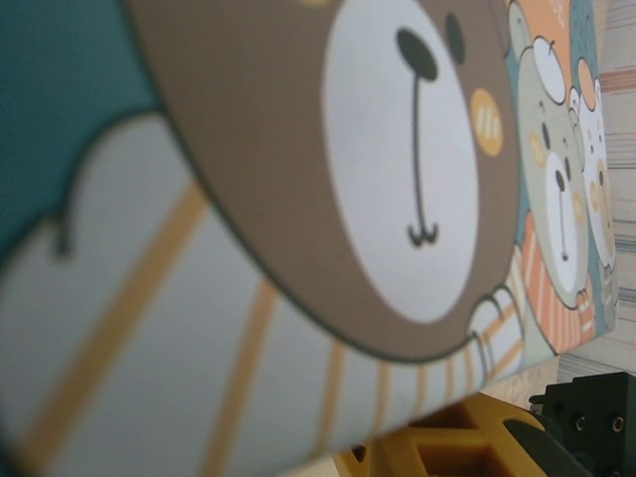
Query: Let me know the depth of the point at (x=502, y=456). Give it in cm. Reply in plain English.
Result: Measured from the camera, the point at (x=502, y=456) is 5.3 centimetres away.
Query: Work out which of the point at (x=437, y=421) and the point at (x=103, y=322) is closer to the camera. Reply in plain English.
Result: For the point at (x=437, y=421) versus the point at (x=103, y=322), closer to the camera is the point at (x=103, y=322).
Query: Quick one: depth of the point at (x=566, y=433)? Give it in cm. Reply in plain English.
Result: From the lens, the point at (x=566, y=433) is about 13.5 centimetres away.
